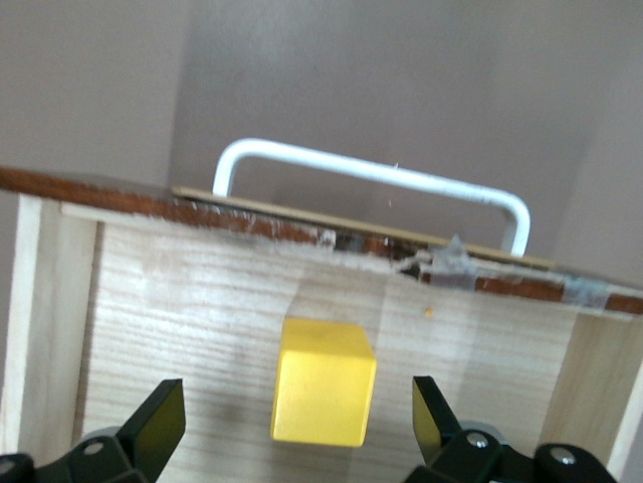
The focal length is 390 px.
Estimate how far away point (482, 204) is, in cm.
34.3
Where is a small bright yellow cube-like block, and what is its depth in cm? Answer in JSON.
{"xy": [324, 393], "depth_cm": 18.1}
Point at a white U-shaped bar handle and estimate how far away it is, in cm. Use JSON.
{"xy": [374, 171], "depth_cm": 19.6}
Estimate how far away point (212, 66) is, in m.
0.308
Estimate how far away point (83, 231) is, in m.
0.208
